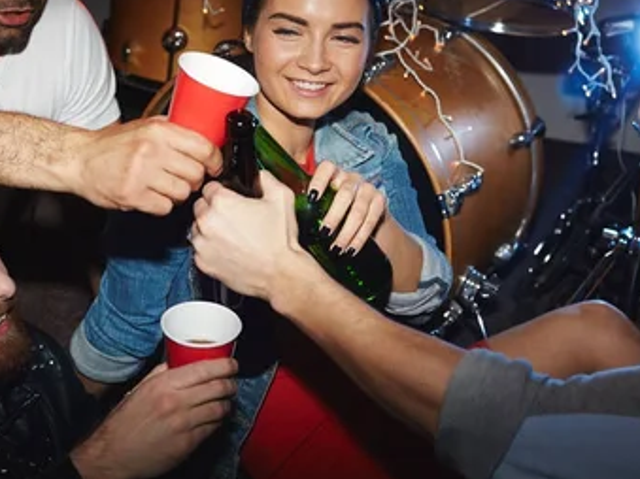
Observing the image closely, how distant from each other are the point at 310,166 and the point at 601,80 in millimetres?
3544

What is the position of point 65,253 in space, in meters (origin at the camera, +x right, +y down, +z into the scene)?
(-1.63, 0.09, 4.95)

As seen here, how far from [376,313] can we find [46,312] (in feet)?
10.7

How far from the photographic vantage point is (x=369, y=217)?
2.12 m

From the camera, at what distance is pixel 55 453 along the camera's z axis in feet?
8.16

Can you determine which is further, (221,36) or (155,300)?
(221,36)

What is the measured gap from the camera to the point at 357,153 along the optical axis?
9.99ft

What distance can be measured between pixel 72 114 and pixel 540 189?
2.52 m

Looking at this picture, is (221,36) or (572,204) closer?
(221,36)

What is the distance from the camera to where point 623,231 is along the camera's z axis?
4428 millimetres

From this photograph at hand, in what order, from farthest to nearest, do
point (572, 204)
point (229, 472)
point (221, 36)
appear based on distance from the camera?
1. point (572, 204)
2. point (221, 36)
3. point (229, 472)

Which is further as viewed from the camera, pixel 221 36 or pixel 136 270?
pixel 221 36

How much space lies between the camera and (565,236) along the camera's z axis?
16.6 feet

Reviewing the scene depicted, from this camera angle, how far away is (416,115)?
3.56 meters

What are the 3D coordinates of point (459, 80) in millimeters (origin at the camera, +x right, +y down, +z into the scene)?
(686, -787, 3934)

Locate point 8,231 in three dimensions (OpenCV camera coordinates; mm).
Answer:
(-1973, -54, 4869)

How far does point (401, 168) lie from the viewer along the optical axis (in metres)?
3.13

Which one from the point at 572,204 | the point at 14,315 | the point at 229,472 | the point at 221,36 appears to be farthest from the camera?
the point at 572,204

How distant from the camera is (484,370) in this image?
1.67 metres

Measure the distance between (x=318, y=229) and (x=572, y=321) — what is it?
3.74 feet

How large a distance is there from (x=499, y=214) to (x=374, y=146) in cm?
120

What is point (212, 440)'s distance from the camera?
3102 millimetres

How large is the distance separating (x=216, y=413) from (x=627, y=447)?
0.91m
